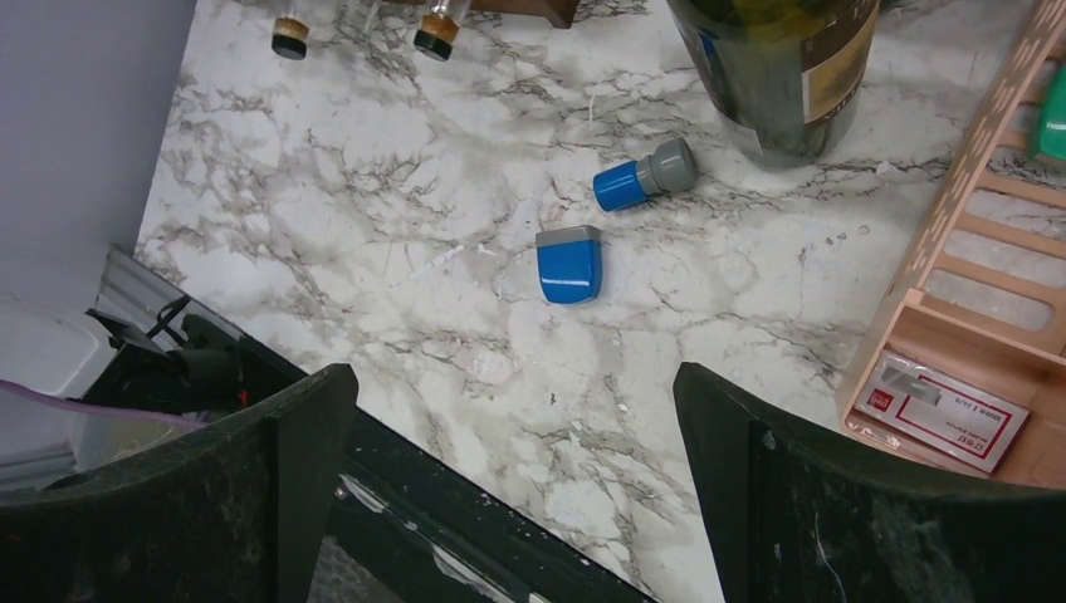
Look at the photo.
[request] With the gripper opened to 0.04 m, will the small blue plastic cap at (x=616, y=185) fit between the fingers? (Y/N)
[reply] Y
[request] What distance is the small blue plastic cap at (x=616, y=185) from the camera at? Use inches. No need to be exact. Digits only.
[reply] 14
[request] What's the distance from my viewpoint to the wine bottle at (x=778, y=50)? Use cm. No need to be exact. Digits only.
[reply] 19
